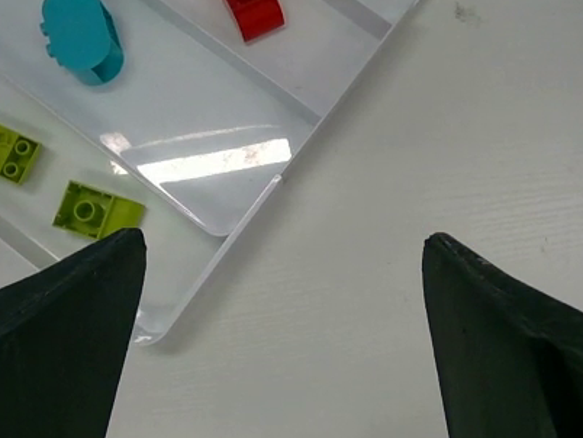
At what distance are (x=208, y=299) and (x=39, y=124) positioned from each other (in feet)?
0.55

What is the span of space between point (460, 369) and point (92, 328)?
0.243ft

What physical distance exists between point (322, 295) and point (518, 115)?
0.611 feet

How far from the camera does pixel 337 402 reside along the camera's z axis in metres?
0.38

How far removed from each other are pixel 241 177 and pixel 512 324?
310 mm

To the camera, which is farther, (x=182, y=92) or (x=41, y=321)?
(x=182, y=92)

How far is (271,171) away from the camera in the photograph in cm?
38.6

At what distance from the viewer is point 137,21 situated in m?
0.40

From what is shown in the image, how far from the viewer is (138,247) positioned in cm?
14.7

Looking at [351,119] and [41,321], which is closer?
[41,321]

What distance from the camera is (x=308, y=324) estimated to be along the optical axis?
0.38 m

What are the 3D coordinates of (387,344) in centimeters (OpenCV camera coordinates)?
(6.4, 8.2, 37.9)

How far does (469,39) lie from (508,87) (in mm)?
44

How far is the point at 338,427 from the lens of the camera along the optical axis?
14.76 inches

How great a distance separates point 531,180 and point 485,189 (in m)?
0.03

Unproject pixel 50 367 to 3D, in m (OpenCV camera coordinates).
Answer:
(-0.041, 0.025, 0.098)

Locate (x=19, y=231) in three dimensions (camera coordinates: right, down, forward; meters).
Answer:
(-0.182, 0.008, 0.383)

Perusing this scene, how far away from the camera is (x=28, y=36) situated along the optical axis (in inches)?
15.55

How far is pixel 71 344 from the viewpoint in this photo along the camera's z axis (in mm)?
106

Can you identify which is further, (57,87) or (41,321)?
(57,87)

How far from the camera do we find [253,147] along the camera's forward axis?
0.39 metres
